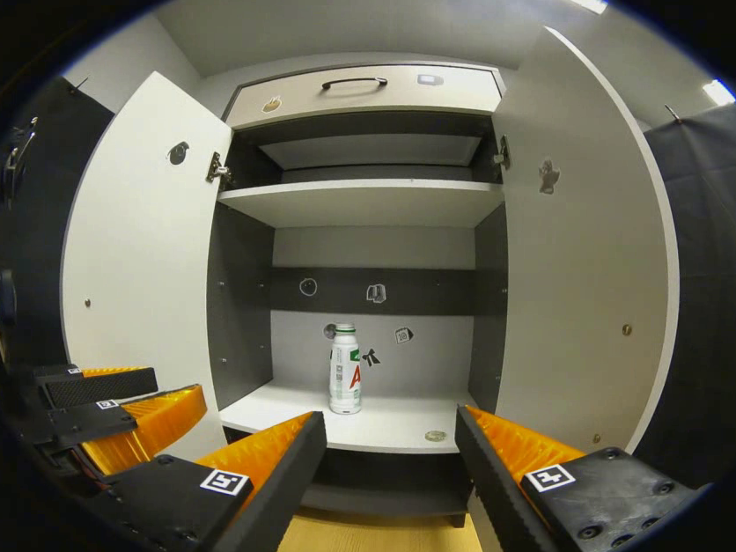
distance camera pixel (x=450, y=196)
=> 0.42 meters
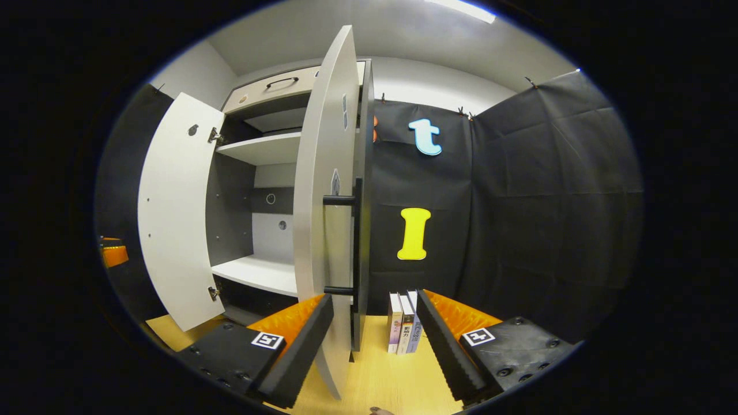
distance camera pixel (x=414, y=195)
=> 0.95 meters
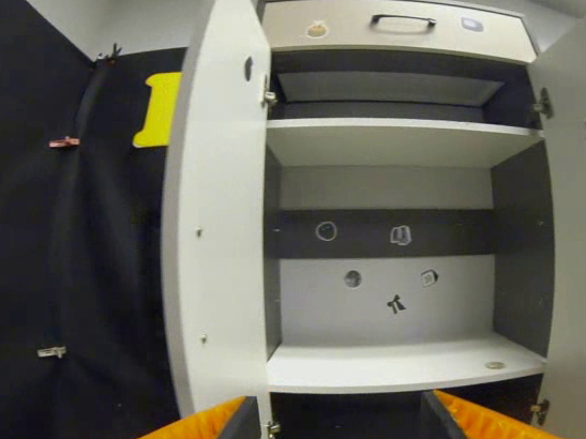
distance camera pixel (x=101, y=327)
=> 0.91 meters
